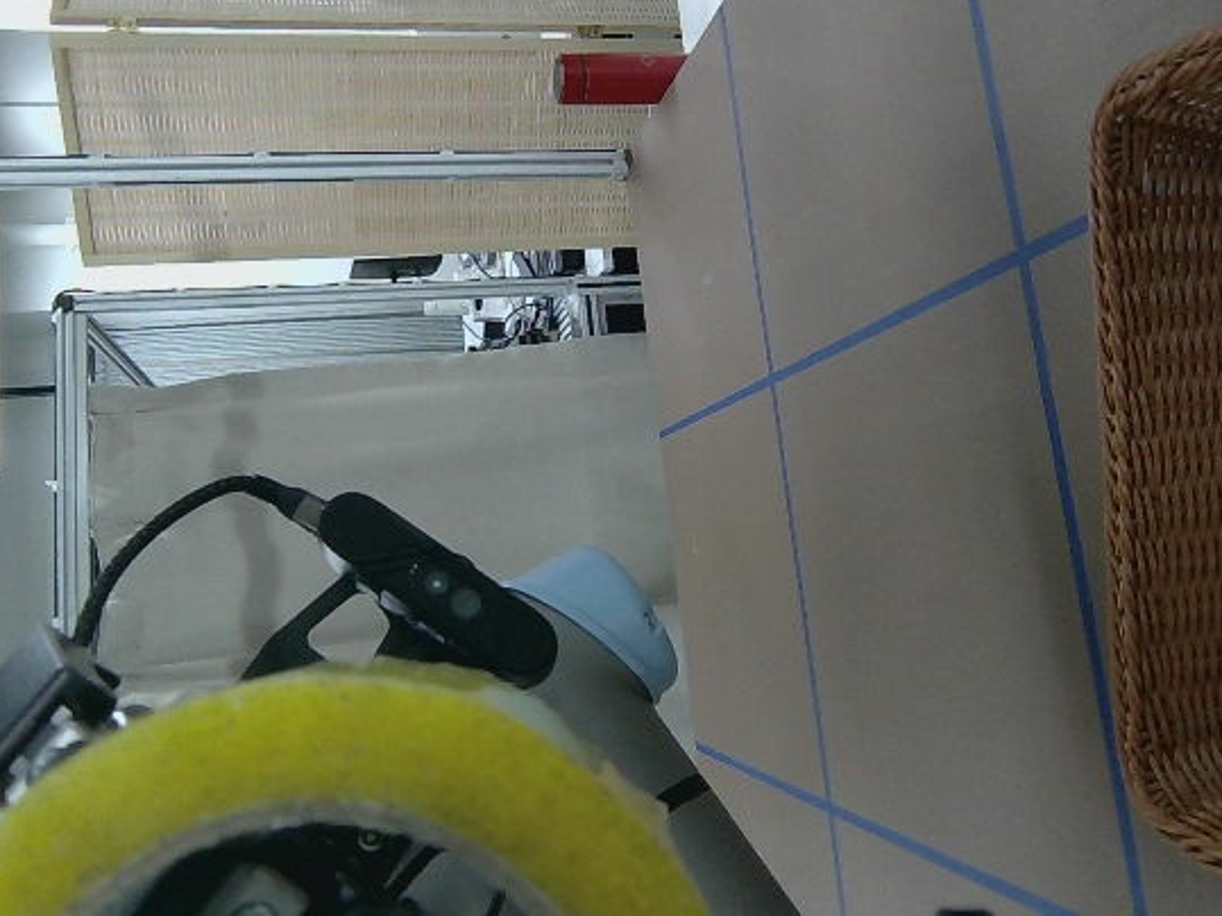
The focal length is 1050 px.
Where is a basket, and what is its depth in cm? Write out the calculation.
Location: (1193, 166)
Endpoints: (1194, 39), (1194, 858)
Size in pixels = 858 − 39 = 819 px
True size ≈ 34.4 cm
Depth = focal length × true size / size in pixels = 1050 × 34.4 / 819 = 44.1 cm
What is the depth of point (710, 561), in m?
1.24
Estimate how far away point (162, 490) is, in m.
1.85
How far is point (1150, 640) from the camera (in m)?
0.47
